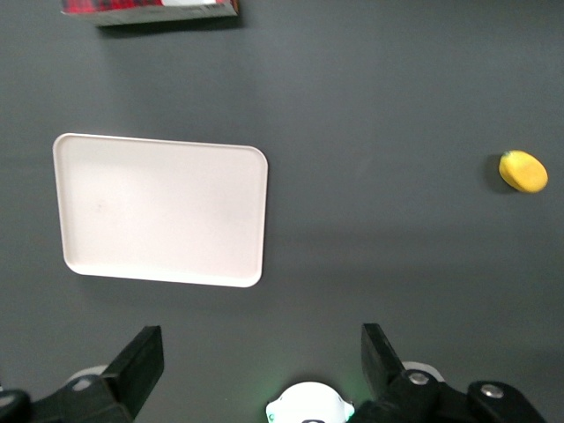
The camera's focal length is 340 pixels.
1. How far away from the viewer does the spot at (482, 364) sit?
661 mm.
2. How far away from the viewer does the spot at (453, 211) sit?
589 mm.
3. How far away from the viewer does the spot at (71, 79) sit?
545 mm.
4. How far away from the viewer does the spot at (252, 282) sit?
629 mm.
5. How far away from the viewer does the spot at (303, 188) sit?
584 mm.
